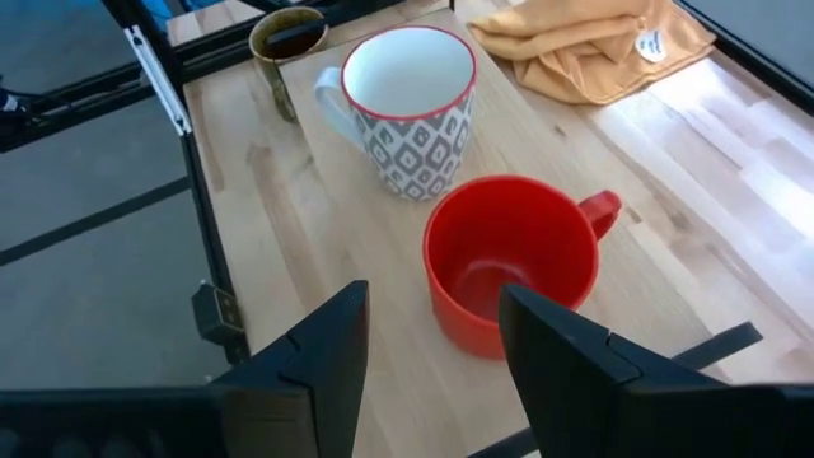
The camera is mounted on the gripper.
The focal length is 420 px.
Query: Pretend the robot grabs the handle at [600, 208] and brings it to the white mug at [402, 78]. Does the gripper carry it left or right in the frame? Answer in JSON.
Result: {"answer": "left"}
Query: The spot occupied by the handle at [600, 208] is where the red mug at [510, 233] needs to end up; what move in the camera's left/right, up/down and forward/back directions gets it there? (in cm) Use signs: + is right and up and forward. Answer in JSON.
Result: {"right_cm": 4, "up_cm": 1, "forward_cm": -3}
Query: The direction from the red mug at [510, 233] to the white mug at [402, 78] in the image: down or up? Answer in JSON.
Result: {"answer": "up"}
